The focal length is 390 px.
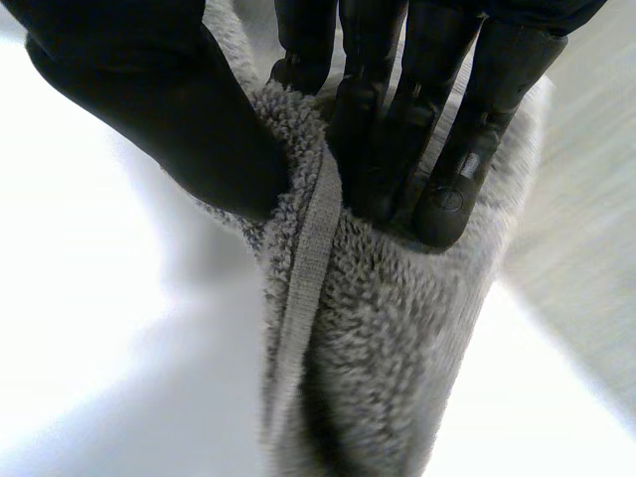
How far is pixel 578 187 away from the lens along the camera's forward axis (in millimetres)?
553

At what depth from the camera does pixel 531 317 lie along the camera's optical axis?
0.604 m

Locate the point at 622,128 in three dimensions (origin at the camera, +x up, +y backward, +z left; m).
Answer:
(0.143, -0.519, -0.412)

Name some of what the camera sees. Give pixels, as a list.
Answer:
- towel (368, 329)

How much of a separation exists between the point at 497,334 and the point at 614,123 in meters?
0.326

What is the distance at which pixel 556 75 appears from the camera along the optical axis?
0.556 m

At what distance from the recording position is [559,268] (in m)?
0.576

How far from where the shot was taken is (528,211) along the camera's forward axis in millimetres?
592

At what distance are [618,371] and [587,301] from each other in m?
0.103

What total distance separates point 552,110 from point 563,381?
394mm

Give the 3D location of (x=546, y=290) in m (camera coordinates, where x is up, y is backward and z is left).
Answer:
(-0.084, -0.589, -0.351)

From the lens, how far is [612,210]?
1.748ft

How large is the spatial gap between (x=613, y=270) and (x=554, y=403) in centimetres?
20.3

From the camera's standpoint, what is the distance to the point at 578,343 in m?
0.571

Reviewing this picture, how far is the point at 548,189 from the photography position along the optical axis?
575 millimetres
